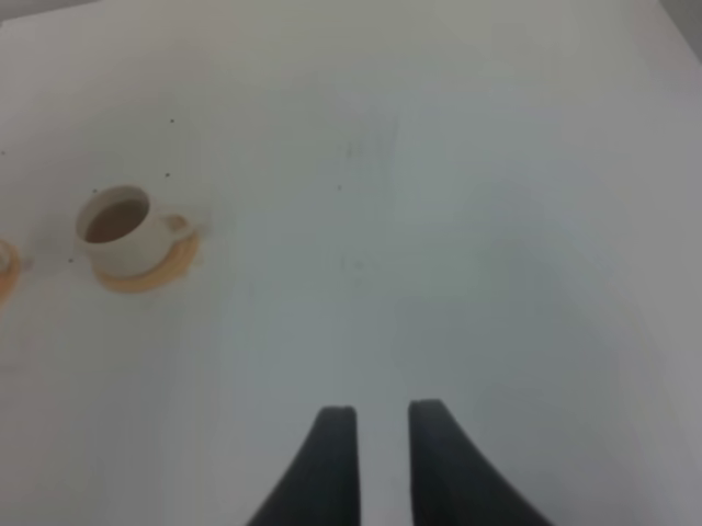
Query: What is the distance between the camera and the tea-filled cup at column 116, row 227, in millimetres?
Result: I'd estimate 469 millimetres.
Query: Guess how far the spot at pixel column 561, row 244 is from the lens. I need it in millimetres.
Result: About 449 millimetres.
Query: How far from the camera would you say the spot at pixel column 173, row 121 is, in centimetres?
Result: Roughly 57.5 centimetres.
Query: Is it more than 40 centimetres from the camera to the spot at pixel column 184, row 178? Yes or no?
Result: yes
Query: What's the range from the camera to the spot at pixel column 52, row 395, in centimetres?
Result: The camera is 42.2 centimetres from the spot at pixel column 52, row 395.
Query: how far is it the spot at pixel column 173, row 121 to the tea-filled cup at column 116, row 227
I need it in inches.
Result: It's about 5.7 inches.
